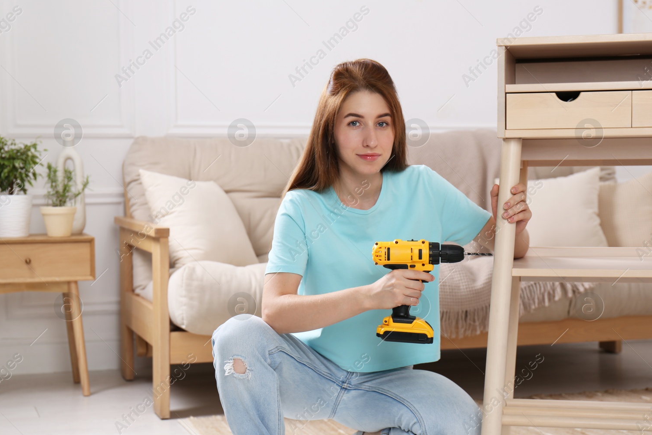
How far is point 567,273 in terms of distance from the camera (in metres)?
1.18

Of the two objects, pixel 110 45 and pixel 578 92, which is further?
pixel 110 45

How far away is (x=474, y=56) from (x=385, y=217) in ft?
6.50

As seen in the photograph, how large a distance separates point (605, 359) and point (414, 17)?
1738mm

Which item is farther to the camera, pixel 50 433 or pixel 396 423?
pixel 50 433

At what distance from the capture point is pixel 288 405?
4.28 ft

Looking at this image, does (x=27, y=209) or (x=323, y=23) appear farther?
(x=323, y=23)

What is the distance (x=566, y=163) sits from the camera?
1388 mm

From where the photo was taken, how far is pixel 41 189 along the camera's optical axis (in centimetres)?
271

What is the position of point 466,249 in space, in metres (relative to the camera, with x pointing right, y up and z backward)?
(0.54, -0.12, -2.55)

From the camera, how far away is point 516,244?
1309 millimetres

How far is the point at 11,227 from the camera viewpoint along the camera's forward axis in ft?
7.79

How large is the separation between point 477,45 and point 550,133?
6.70 feet

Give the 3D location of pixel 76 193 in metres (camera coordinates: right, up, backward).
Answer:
(-0.97, 0.09, -2.58)

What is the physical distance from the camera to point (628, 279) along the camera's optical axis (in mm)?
1246

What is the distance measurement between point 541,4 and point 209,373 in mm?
2286

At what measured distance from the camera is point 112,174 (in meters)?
2.80

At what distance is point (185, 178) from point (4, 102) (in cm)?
79

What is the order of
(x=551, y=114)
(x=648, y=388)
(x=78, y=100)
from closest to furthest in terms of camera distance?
1. (x=551, y=114)
2. (x=648, y=388)
3. (x=78, y=100)

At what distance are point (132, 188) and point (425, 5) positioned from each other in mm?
1562

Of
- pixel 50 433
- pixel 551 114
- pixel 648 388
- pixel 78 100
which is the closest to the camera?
pixel 551 114

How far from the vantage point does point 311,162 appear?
1369 millimetres

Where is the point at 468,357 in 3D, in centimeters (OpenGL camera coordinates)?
(63, -62, -290)
